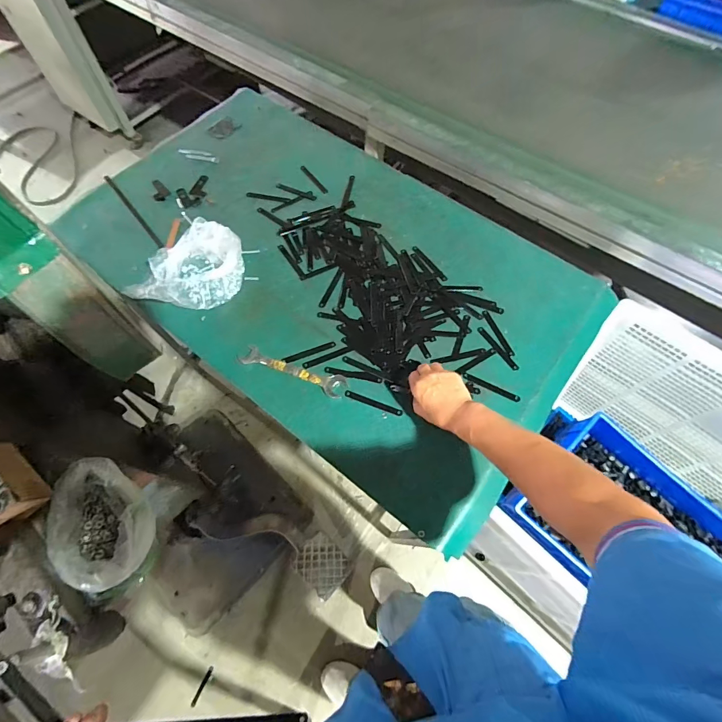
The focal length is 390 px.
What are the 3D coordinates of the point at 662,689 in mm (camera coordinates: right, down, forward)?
(155, 170, 202)

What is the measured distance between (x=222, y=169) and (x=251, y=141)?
118 millimetres

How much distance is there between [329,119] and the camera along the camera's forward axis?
3.858 ft

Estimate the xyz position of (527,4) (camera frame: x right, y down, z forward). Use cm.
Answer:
(55.4, -118.9, 130.4)

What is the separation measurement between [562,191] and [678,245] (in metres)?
0.256

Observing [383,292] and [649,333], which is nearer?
[383,292]

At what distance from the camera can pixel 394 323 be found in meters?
0.731

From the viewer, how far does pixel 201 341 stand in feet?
2.288

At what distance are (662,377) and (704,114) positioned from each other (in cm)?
75.6

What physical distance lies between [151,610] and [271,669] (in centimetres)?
43.4

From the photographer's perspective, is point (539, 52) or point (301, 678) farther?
point (539, 52)

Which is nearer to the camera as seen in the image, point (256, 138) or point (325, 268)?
point (325, 268)

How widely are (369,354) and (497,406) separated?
239mm

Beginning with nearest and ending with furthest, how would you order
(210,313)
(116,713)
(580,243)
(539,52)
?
(210,313)
(580,243)
(116,713)
(539,52)

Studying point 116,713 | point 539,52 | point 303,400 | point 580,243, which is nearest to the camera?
point 303,400

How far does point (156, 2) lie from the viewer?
1.237 meters

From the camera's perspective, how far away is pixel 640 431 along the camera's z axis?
1304 mm

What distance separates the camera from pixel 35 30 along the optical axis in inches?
74.21

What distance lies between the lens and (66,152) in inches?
86.56

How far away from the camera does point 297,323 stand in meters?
0.737

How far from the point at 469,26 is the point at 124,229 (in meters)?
1.331

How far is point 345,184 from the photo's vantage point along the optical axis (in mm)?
892

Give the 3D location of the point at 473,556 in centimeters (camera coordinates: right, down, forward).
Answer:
(36.0, 62.6, 124.9)
